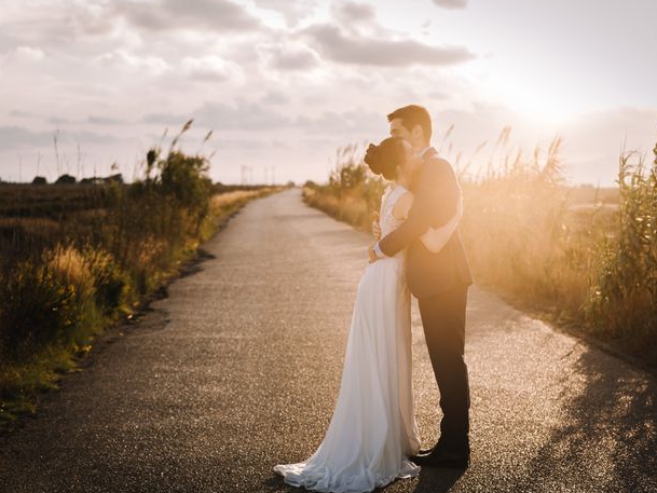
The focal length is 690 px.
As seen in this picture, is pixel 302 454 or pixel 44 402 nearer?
pixel 302 454

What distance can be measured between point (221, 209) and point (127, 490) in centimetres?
3763

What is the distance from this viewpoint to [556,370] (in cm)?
661

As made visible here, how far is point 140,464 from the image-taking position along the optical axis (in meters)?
4.41

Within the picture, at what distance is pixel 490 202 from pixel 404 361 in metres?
11.2

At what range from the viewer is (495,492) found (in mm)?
3930

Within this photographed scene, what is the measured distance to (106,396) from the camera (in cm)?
594

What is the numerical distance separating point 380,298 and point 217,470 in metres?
1.46

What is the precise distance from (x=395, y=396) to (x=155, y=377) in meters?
3.07

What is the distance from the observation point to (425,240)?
14.0 ft

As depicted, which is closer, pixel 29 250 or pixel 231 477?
pixel 231 477

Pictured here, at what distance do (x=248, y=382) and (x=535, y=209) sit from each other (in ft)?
26.9

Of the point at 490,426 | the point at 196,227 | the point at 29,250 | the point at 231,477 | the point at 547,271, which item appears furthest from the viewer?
the point at 196,227

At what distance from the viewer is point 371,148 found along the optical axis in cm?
423

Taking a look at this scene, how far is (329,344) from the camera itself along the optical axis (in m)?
7.93

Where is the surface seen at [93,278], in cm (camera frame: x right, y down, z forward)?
(-300, 41, 885)

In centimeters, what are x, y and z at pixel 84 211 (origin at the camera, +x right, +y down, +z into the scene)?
(-446, -63, 1268)

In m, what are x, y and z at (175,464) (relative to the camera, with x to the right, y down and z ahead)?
(-0.97, 1.38, 4.39)

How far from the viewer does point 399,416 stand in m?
4.30

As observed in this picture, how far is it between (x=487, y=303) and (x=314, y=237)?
41.1 ft

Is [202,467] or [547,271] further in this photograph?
[547,271]

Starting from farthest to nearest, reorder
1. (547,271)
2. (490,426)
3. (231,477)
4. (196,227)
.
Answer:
1. (196,227)
2. (547,271)
3. (490,426)
4. (231,477)

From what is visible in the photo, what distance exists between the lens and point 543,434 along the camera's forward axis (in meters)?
4.87
